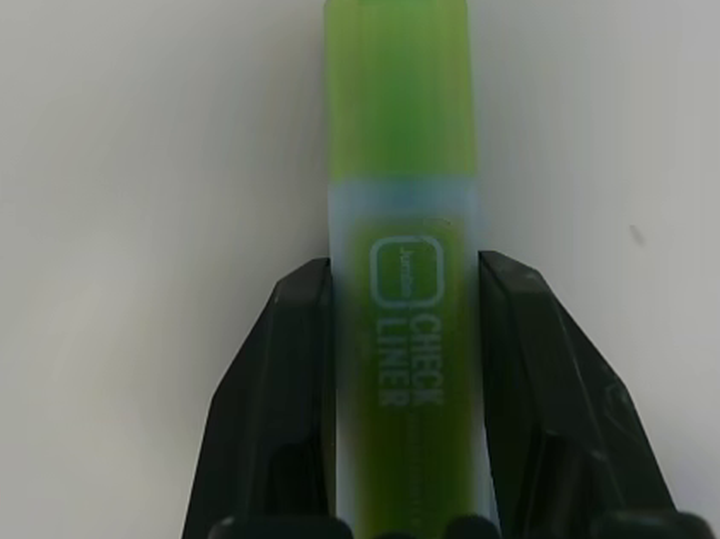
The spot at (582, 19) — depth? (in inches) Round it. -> 5 inches
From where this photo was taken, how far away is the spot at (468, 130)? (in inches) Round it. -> 4 inches
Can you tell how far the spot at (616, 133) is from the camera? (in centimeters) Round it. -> 13 centimeters
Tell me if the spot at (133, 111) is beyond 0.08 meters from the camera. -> yes
